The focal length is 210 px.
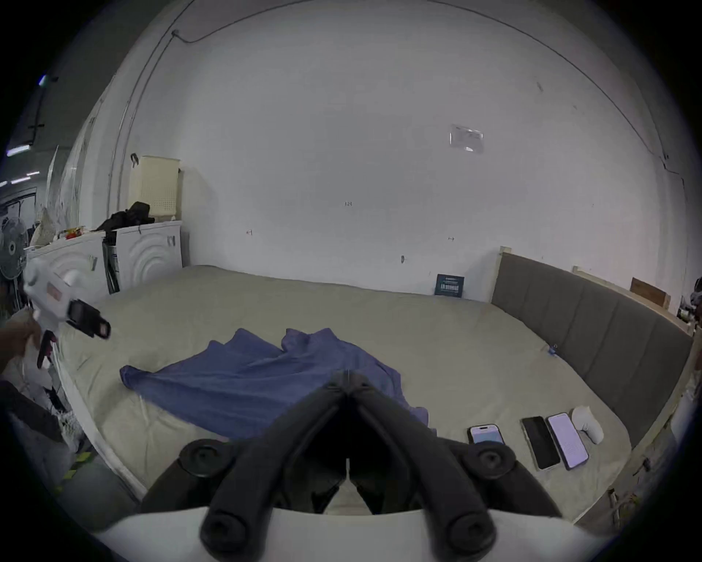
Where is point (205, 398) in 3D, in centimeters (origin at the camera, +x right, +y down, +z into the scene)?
(-29.6, 23.8, 31.0)

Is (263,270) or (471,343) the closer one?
(471,343)

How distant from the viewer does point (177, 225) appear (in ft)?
3.709

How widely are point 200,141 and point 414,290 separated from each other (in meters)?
1.928

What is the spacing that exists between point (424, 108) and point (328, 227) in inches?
37.52

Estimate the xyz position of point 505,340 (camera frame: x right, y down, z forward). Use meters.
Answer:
(0.559, 0.214, 0.601)

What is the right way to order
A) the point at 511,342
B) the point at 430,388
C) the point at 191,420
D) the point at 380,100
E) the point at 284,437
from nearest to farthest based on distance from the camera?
the point at 284,437
the point at 191,420
the point at 430,388
the point at 511,342
the point at 380,100

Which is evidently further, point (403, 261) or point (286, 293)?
point (403, 261)

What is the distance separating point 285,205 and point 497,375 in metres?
1.285

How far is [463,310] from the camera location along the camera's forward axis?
900 millimetres

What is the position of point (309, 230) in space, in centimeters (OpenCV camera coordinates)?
(-24.6, -29.7, 117.8)

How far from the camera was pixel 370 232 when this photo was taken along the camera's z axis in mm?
1142

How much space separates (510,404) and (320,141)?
55.93 inches

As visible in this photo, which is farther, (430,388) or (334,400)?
(430,388)

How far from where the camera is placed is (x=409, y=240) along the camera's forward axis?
1.128 m

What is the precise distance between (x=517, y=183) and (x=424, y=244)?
77.4cm

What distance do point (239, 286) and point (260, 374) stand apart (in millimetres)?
684

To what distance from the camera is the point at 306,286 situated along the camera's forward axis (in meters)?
1.085

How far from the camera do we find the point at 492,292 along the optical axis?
1101mm

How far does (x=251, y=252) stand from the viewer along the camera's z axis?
1.256 meters

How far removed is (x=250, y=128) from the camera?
1.035 meters

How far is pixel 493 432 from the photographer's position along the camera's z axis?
0.911 ft

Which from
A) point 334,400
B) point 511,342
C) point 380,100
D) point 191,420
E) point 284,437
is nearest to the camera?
point 284,437
